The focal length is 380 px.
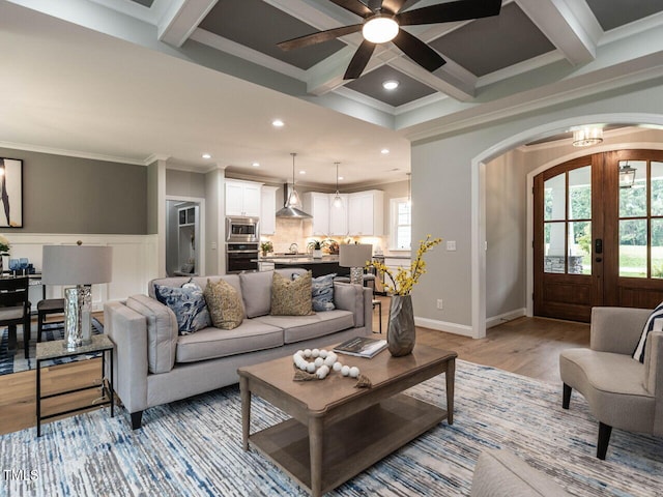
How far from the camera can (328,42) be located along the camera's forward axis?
3215mm

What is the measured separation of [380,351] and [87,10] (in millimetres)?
3067

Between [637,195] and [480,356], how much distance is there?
3079 millimetres

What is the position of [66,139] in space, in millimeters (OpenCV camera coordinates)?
(-3706, -1530, 5266)

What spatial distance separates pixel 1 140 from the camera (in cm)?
530

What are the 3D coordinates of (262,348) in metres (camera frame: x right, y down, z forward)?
(-0.53, 0.77, 2.90)

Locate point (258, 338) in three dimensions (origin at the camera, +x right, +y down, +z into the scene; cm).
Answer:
(-56, 68, 287)

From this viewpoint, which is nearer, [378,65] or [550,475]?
[550,475]

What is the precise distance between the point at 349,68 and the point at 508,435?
8.68ft

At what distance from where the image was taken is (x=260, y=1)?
2670 mm

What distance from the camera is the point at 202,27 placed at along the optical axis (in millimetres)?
2996

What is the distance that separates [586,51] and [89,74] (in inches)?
165

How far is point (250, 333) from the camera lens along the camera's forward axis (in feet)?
9.34

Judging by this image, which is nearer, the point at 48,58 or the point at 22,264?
the point at 48,58

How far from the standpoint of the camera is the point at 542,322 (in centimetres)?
532

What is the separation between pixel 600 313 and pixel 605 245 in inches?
118

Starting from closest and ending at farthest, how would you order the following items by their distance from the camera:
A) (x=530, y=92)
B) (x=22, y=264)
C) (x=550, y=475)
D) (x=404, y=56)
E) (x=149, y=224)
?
1. (x=550, y=475)
2. (x=404, y=56)
3. (x=530, y=92)
4. (x=22, y=264)
5. (x=149, y=224)

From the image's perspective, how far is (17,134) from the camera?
502 centimetres

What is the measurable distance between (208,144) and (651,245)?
5.99m

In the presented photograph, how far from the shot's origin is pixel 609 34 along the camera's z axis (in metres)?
3.10

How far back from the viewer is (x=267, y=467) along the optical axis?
6.27 feet

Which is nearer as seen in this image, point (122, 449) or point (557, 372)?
point (122, 449)

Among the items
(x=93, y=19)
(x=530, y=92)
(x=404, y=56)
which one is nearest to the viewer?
(x=93, y=19)
